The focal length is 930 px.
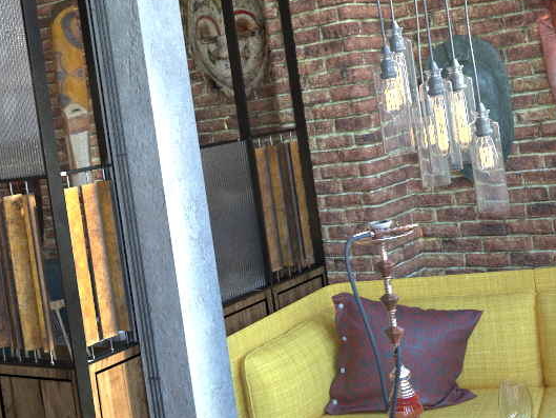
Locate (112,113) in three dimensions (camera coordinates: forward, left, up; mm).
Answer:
(3012, 538, 312)

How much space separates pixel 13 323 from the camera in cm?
309

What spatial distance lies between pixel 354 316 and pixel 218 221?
62 cm

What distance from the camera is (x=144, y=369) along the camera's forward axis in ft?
10.2

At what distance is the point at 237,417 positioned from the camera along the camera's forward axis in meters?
3.18

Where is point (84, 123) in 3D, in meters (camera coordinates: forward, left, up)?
(5.22, 1.09, 0.48)

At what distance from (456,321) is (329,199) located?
816 mm

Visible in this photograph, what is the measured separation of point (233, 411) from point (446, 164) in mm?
1338

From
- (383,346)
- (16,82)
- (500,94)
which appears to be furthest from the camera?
(500,94)

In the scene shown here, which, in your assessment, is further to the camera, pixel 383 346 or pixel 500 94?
pixel 500 94

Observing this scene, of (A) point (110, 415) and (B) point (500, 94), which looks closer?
(A) point (110, 415)

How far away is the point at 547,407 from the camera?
3.27m

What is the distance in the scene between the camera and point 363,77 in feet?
12.5

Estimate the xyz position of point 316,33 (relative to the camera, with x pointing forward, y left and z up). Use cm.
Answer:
(386, -16, 74)

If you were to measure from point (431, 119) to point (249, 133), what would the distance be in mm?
1520

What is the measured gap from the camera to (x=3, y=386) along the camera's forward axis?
3162 millimetres

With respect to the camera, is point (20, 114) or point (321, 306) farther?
point (321, 306)

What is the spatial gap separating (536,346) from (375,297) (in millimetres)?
678

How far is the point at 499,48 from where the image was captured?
149 inches

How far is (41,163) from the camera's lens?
9.48 feet

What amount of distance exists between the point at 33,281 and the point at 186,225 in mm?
527

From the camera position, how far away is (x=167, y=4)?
2.98 m

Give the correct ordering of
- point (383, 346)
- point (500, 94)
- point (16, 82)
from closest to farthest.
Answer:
point (16, 82) → point (383, 346) → point (500, 94)
